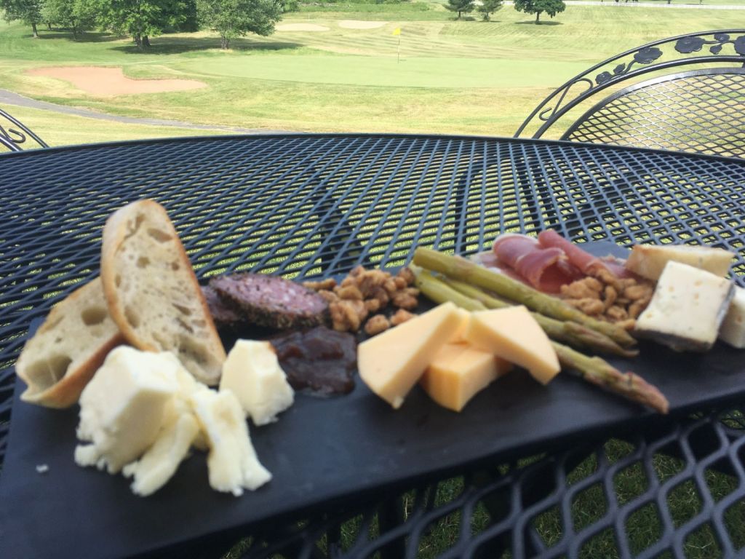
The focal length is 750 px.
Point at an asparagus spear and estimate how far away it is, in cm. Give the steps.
Position in the image: (564, 353)
Opposite edges: (409, 266), (666, 407)
Size in the image = √((666 - 409)² + (407 - 266)²) = 293 px
Physical size ≈ 13.4 cm
Distance = focal length × physical size / size in the image = 750 × 13.4 / 293 = 34.3 cm
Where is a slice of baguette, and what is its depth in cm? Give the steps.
Position in the image: (157, 289)
Opposite edges: (117, 210), (205, 383)
Size in the image = √((205 - 117)² + (383 - 210)²) = 194 px
Physical size ≈ 9.5 cm
Distance = focal length × physical size / size in the image = 750 × 9.5 / 194 = 36.7 cm
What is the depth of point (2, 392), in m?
0.364
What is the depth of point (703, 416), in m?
0.341
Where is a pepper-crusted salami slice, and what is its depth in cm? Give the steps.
Position in the image: (272, 300)
Opposite edges: (209, 284), (327, 315)
Size in the image = √((327 - 209)² + (315 - 284)²) = 122 px
Physical size ≈ 6.3 cm
Distance = focal length × physical size / size in the image = 750 × 6.3 / 122 = 38.7 cm
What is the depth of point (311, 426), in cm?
32.2
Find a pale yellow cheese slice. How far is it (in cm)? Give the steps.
Position in the image: (405, 352)
Opposite edges: (368, 386), (457, 307)
Size in the image = √((457 - 368)² + (386 - 307)²) = 119 px
Physical size ≈ 5.1 cm
Distance = focal length × physical size / size in the image = 750 × 5.1 / 119 = 32.1 cm
